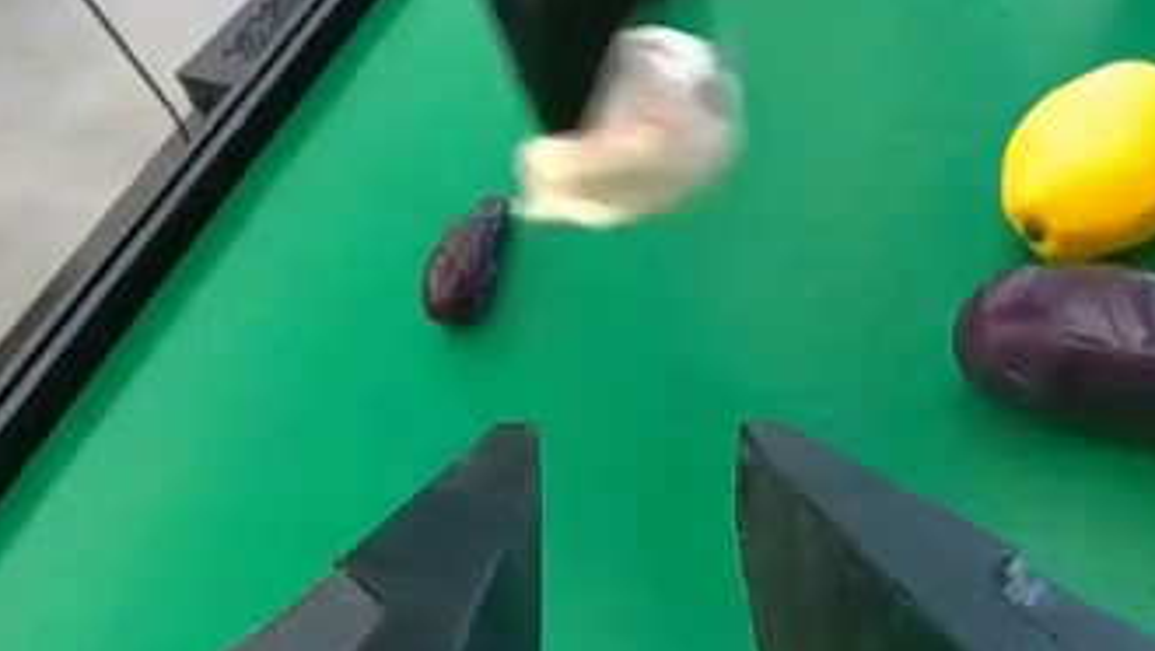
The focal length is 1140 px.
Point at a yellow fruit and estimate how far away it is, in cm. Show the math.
Position in the image: (1111, 145)
Edges: (1070, 85), (1147, 238)
Apparent size = √((1147 - 1070)² + (238 - 85)²) = 171 px
True size ≈ 4.9 cm
Distance from the camera = focal length · true size / apparent size = 1140 · 4.9 / 171 = 32.7 cm
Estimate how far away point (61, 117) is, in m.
2.192
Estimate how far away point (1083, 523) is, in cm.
29.0
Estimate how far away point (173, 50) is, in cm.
224.8
